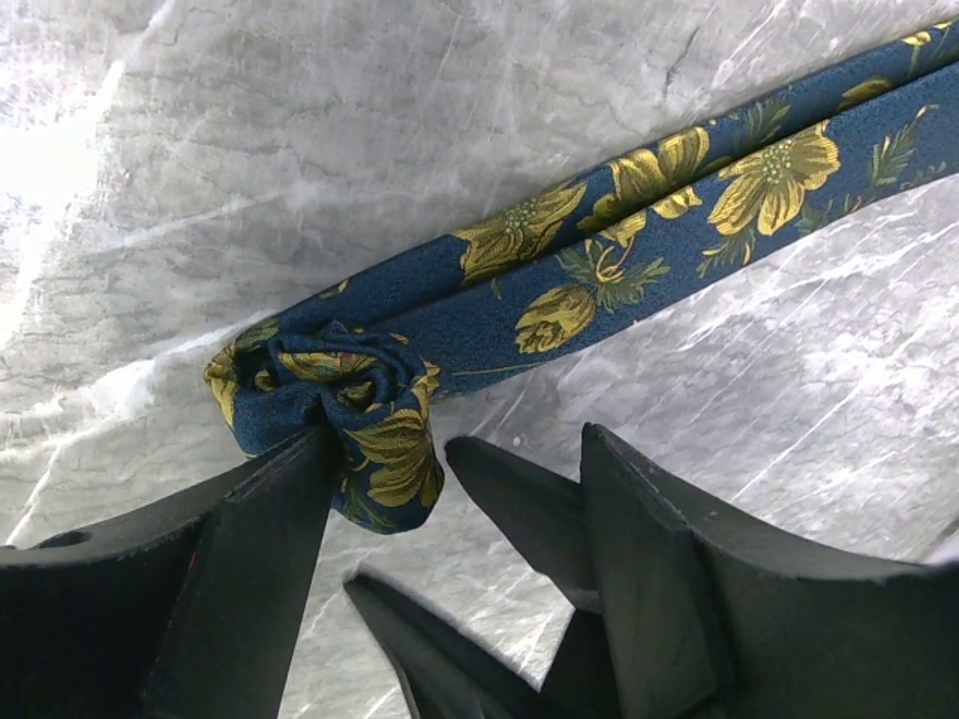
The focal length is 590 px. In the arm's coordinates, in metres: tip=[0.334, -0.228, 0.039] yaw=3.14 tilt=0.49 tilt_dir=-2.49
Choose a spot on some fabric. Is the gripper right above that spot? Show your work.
Fabric: at (534, 283)
Spot straight below the gripper: (427, 386)
Gap right in the picture: about 0.031 m
Gap up in the picture: about 0.026 m
Picture right, in the arm's axes = (cos(yaw), sin(yaw)) = (cos(3.14), sin(3.14)) = (-1.000, 0.002)
Picture up, in the arm's axes = (-sin(yaw), cos(yaw)) = (-0.002, -1.000)
Move = gap right * picture right + gap up * picture up = 0.031 * (-1.000, 0.002) + 0.026 * (-0.002, -1.000) = (-0.031, -0.026) m
Target = tip + move = (0.334, -0.228) + (-0.031, -0.026) = (0.303, -0.254) m
Distance to move = sqrt((-0.031)^2 + (-0.026)^2) = 0.040 m
Lined up (within 0.02 m)? 0.040 >= 0.02, so no
